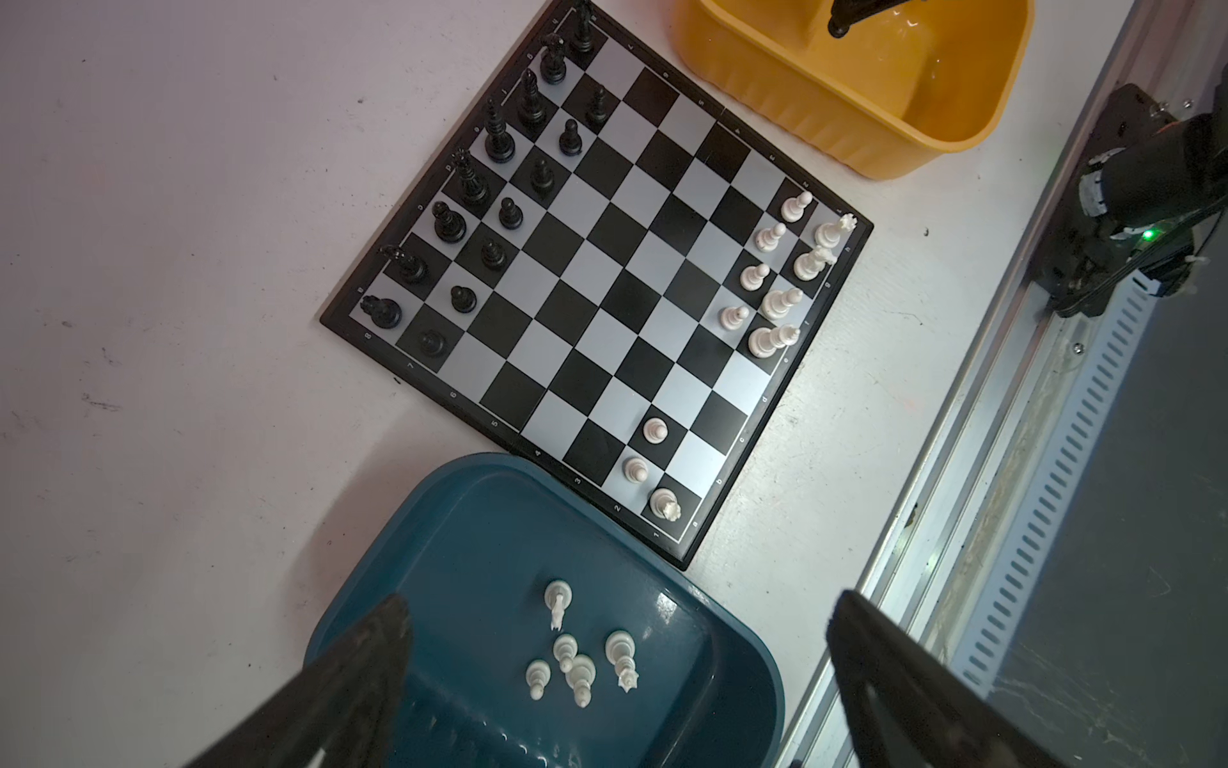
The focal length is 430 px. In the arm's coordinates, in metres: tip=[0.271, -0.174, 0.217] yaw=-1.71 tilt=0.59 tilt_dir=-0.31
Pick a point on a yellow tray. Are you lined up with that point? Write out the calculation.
Yellow tray: at (897, 94)
Where the gripper would land: (582, 507)
Offset right in the image ≈ 0.261 m
Offset up in the image ≈ 0.295 m
Image right, in the arm's axes = (cos(yaw), sin(yaw)) = (cos(-1.71), sin(-1.71)) = (-0.139, -0.990)
Image up, in the arm's axes = (-sin(yaw), cos(yaw)) = (0.990, -0.139)
Move = offset right * image right + offset up * image up = 0.261 * (-0.139, -0.990) + 0.295 * (0.990, -0.139) = (0.256, -0.299) m
Goal = tip + move = (0.271, -0.174) + (0.256, -0.299) = (0.527, -0.473) m
Length of the move = sqrt(0.256^2 + (-0.299)^2) = 0.394 m
Lined up (within 0.02 m)? 0.394 >= 0.02, so no
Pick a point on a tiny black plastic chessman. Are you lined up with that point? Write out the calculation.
Tiny black plastic chessman: at (449, 222)
Where the gripper would land: (582, 507)
Offset right in the image ≈ -0.084 m
Offset up in the image ≈ 0.162 m
Image right, in the arm's axes = (cos(yaw), sin(yaw)) = (cos(-1.71), sin(-1.71)) = (-0.139, -0.990)
Image up, in the arm's axes = (-sin(yaw), cos(yaw)) = (0.990, -0.139)
Move = offset right * image right + offset up * image up = -0.084 * (-0.139, -0.990) + 0.162 * (0.990, -0.139) = (0.172, 0.061) m
Goal = tip + move = (0.271, -0.174) + (0.172, 0.061) = (0.443, -0.113) m
Length of the move = sqrt(0.172^2 + 0.061^2) = 0.182 m
Lined up (within 0.02 m)? 0.182 >= 0.02, so no
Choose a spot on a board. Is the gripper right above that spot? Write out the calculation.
Board: at (590, 345)
Where the gripper would land: (582, 507)
Offset right in the image ≈ 0.007 m
Offset up in the image ≈ 0.093 m
Image right, in the arm's axes = (cos(yaw), sin(yaw)) = (cos(-1.71), sin(-1.71)) = (-0.139, -0.990)
Image up, in the arm's axes = (-sin(yaw), cos(yaw)) = (0.990, -0.139)
Move = offset right * image right + offset up * image up = 0.007 * (-0.139, -0.990) + 0.093 * (0.990, -0.139) = (0.091, -0.020) m
Goal = tip + move = (0.271, -0.174) + (0.091, -0.020) = (0.362, -0.194) m
Length of the move = sqrt(0.091^2 + (-0.020)^2) = 0.093 m
Lined up (within 0.02 m)? 0.093 >= 0.02, so no
